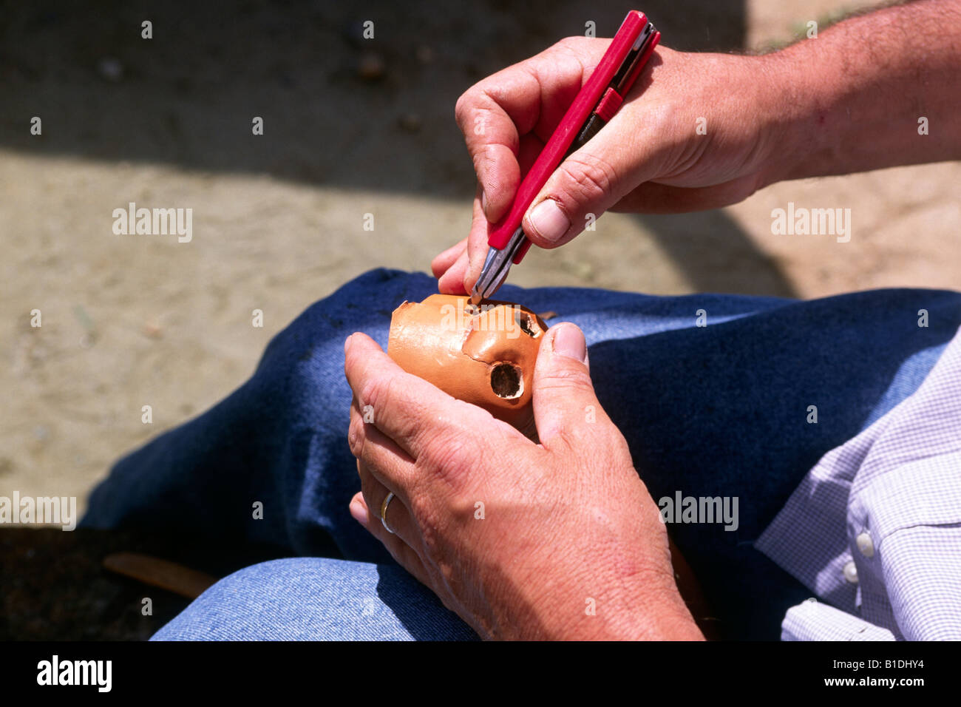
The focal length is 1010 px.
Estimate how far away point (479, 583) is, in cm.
35.0
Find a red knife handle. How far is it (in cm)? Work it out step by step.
Pixel: (570, 129)
Edges: (495, 246), (643, 13)
Apparent size = sqrt((643 - 495)**2 + (246 - 13)**2) = 276 px
Physical size ~ 11.0 cm
Distance from the camera = focal length * physical size / apparent size = 1010 * 11.0 / 276 = 40.3 cm
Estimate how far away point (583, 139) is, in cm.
40.6
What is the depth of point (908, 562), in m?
0.365
